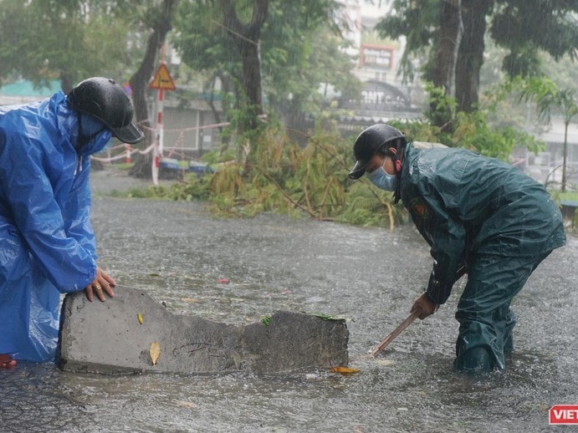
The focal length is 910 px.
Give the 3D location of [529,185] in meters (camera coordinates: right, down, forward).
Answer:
(1.21, -0.15, 4.59)

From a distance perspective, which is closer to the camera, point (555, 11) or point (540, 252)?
point (540, 252)

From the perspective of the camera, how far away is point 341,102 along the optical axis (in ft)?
196

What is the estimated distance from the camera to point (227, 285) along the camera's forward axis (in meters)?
7.21

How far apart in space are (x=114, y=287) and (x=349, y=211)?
9424mm

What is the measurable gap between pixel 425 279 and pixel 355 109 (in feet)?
172

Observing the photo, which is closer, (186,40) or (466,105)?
(466,105)

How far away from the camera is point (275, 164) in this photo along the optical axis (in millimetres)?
14875

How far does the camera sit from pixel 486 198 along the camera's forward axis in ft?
14.9

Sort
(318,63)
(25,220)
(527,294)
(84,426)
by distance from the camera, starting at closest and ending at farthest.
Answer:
(84,426), (25,220), (527,294), (318,63)

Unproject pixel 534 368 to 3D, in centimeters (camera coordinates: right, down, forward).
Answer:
(127, 79, 474)

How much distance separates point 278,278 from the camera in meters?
7.75

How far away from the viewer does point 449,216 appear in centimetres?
443

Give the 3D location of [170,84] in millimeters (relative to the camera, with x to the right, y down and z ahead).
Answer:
(-2708, -3004, 20766)

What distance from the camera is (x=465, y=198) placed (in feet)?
14.8

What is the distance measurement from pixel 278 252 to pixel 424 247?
1.96 metres

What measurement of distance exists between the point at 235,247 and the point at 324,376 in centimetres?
555

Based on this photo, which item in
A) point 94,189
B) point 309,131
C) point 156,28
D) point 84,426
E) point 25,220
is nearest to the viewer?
point 84,426

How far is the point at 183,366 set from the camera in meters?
4.41

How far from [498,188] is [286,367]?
4.51 ft

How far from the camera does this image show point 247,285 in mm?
7258

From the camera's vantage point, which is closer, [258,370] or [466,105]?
[258,370]

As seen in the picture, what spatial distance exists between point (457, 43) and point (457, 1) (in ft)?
2.45
